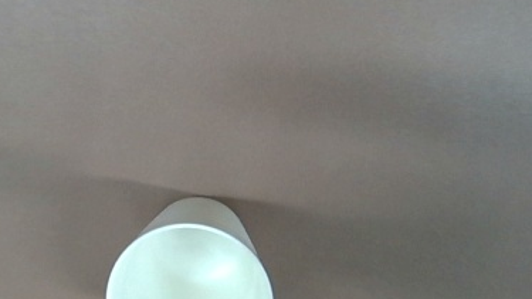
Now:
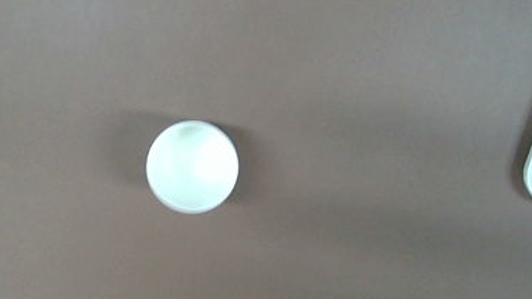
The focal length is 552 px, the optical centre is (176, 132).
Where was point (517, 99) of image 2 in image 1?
out of view
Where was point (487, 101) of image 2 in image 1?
out of view
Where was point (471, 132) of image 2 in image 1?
out of view
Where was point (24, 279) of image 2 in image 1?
out of view
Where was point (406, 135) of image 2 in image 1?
out of view
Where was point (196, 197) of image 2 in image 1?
out of view
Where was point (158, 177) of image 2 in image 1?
out of view
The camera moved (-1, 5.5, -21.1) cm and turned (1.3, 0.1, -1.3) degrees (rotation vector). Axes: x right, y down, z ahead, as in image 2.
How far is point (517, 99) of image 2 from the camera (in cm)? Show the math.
Same point in image 1: out of view, so can't triangulate
Depth ~ 51.5 cm
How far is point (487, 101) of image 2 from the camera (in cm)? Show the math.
Same point in image 1: out of view, so can't triangulate
Depth ~ 51.8 cm
